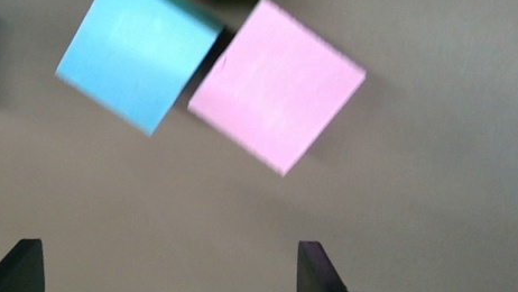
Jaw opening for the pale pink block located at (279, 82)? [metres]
0.061
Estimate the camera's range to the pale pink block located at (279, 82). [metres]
0.208
